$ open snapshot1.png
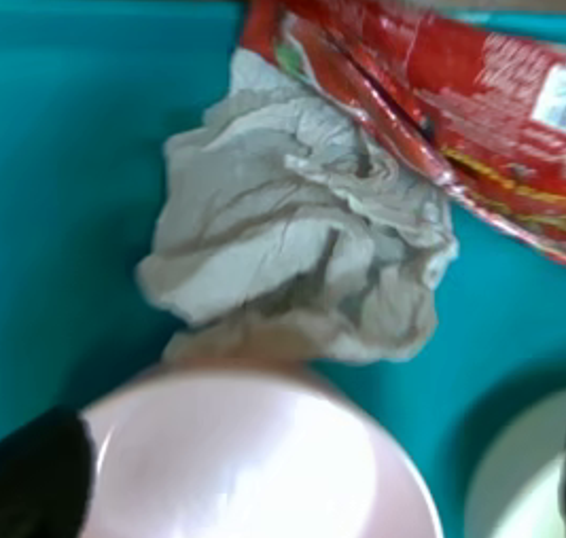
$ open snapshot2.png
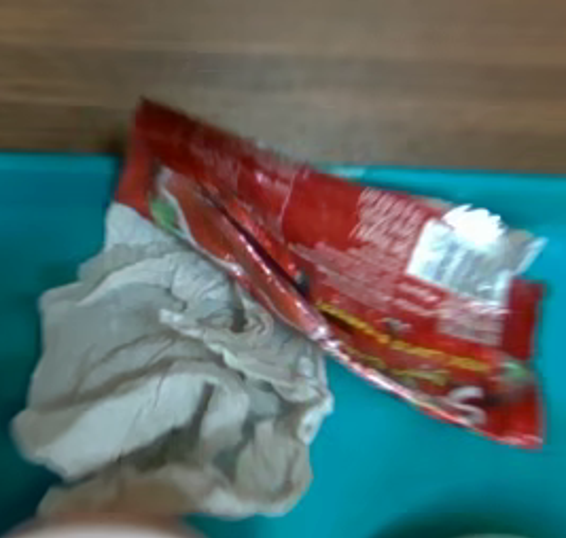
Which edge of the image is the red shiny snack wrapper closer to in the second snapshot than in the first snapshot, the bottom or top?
Bottom.
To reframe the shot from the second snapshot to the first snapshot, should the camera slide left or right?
Left.
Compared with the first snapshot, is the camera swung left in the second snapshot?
No.
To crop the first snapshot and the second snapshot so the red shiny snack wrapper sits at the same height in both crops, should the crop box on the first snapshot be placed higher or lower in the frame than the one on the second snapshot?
Higher.
